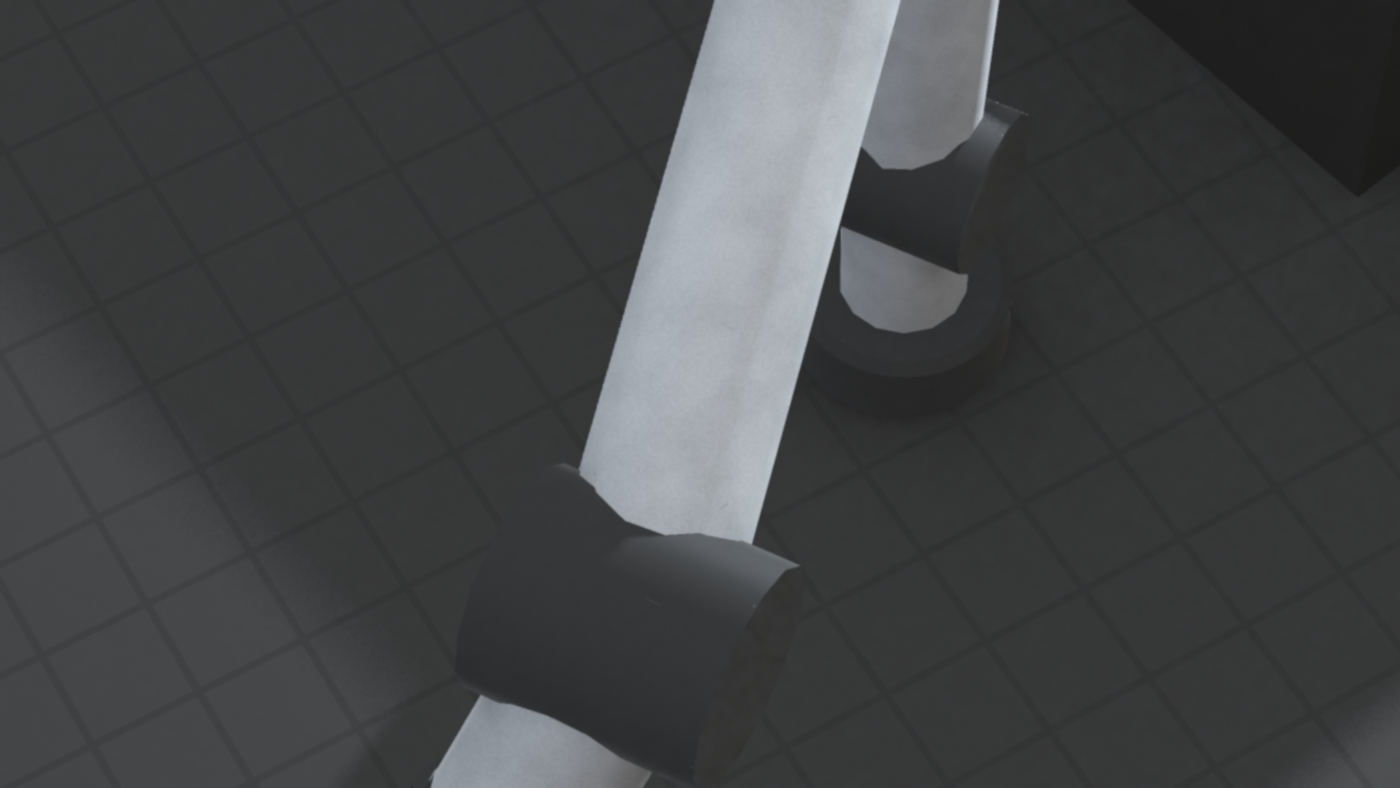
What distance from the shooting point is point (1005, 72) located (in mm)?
1579

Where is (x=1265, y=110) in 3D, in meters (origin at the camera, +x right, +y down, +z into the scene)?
(0.216, -0.108, 1.562)

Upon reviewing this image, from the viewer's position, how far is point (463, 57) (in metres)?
1.587

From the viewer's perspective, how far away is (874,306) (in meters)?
1.464

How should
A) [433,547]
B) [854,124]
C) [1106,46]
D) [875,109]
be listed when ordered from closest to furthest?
[854,124], [875,109], [433,547], [1106,46]

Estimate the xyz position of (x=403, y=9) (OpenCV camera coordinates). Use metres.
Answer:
(-0.116, -0.151, 1.600)

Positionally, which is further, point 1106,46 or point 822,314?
point 1106,46

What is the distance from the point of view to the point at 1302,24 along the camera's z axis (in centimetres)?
150.4

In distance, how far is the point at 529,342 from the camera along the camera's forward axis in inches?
59.63

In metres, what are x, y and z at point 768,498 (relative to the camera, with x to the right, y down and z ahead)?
(0.025, 0.038, 1.477)

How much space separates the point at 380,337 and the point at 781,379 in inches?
20.47

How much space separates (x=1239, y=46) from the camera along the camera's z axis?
1.549 meters

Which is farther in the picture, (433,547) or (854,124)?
(433,547)

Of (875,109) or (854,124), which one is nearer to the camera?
(854,124)

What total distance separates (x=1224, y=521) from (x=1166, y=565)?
28mm

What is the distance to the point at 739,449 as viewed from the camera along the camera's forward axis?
1005 mm

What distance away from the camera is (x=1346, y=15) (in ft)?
4.845

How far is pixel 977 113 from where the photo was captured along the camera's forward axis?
1.388 meters

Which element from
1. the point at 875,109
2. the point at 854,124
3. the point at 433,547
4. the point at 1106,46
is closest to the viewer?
the point at 854,124

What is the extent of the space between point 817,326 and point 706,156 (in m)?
0.453

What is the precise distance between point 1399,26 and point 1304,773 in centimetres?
27.0

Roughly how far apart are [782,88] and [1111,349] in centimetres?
50.3

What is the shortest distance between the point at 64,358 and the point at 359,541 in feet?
0.454
